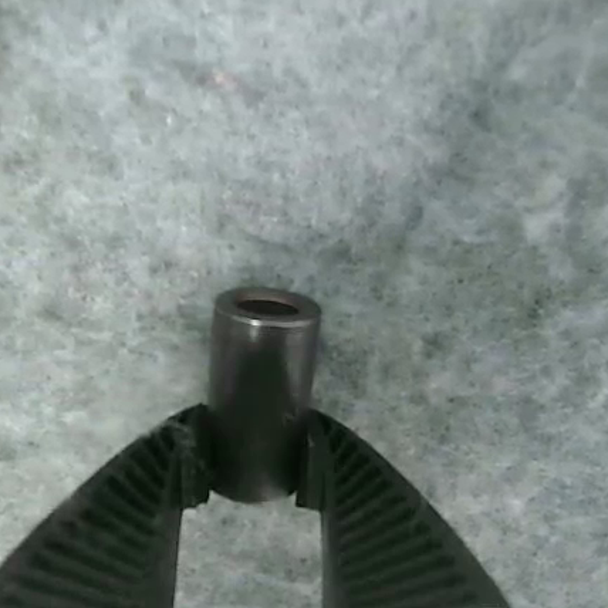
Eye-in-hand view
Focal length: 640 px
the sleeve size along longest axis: 3.9 centimeters
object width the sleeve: 1.8 centimeters
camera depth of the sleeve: 10.7 centimeters
